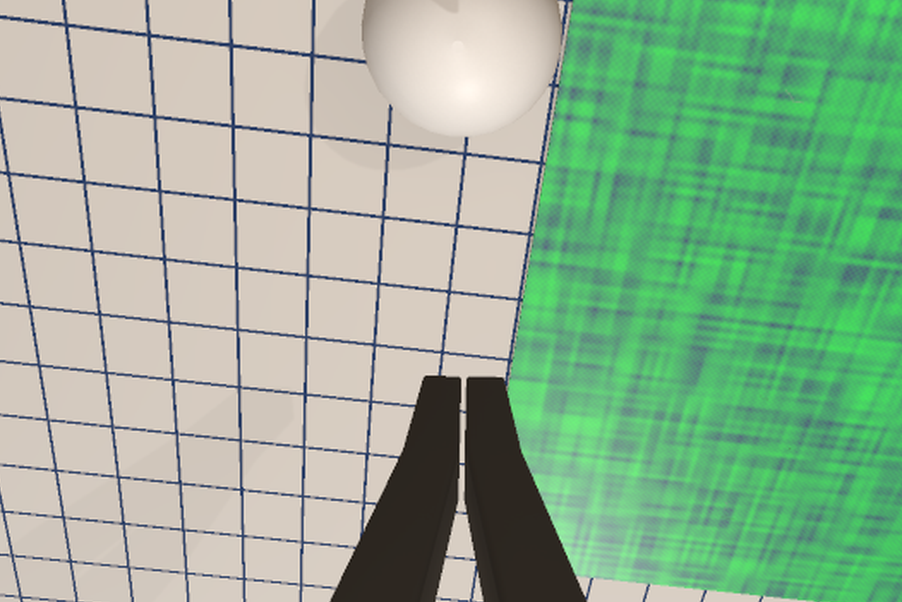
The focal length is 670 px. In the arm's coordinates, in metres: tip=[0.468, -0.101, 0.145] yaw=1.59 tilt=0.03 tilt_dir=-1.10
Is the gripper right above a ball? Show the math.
Ball: at (462, 31)
Where the gripper would land: (474, 217)
Offset right in the image ≈ -0.004 m
Offset up in the image ≈ 0.069 m
Image right, in the arm's axes = (cos(yaw), sin(yaw)) = (cos(1.59), sin(1.59)) = (-0.019, 1.000)
Image up, in the arm's axes = (-sin(yaw), cos(yaw)) = (-1.000, -0.019)
Move = offset right × image right + offset up × image up = -0.004 × (-0.019, 1.000) + 0.069 × (-1.000, -0.019) = (-0.069, -0.005) m
Target = tip + move = (0.468, -0.101) + (-0.069, -0.005) = (0.399, -0.106) m
Length of the move = √((-0.069)² + (-0.005)²) = 0.069 m
Lined up (within 0.02 m)? 0.069 ≥ 0.02, so no
